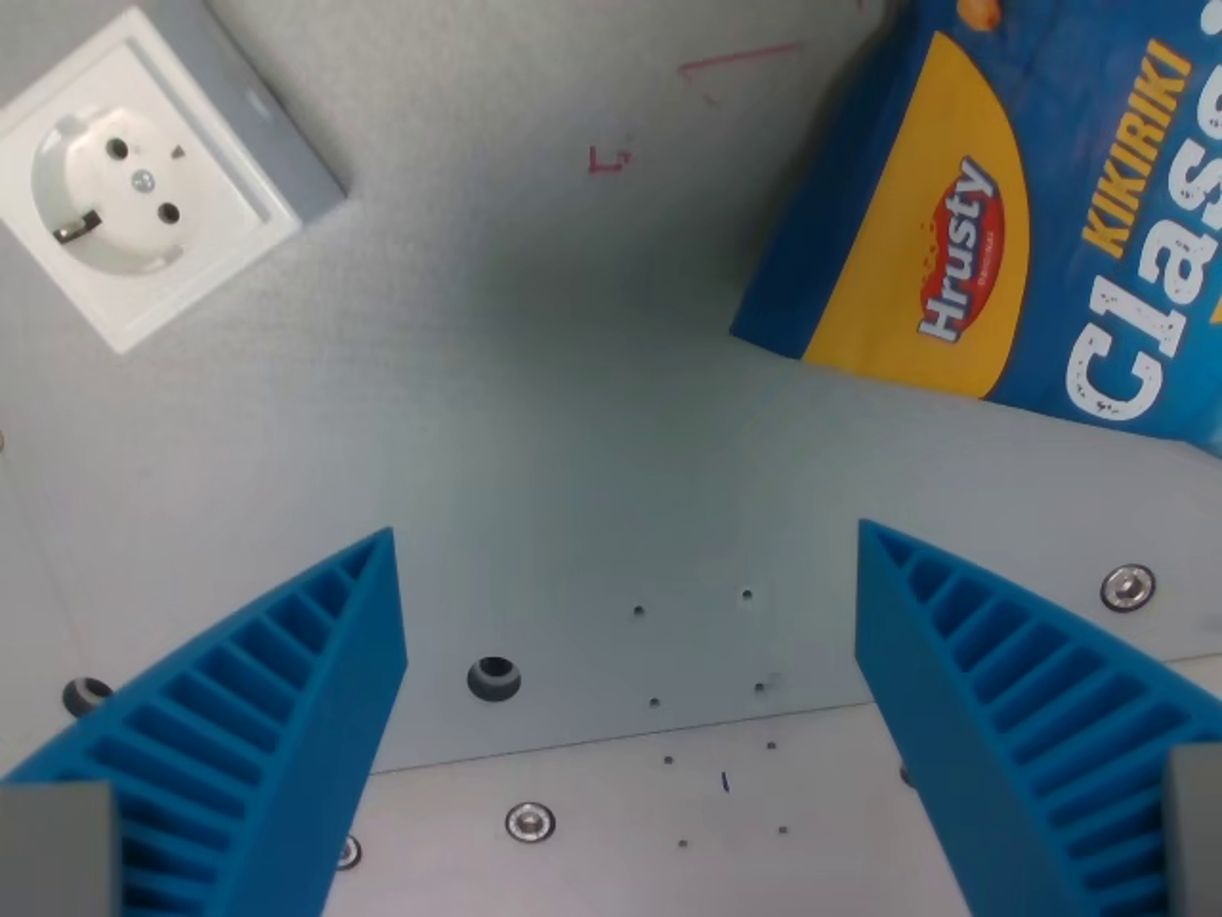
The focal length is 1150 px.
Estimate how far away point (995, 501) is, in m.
0.31
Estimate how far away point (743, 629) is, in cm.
32.7
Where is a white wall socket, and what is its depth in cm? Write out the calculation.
Position in the image: (155, 170)
Edges: (32, 253), (263, 84)
Span in pixels = √((263 - 32)² + (253 - 84)²) = 286 px
Real span ≈ 6.2 cm
Depth = focal length · real span / span in pixels = 1150 · 6.2 / 286 = 24.9 cm
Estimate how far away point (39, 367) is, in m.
0.29
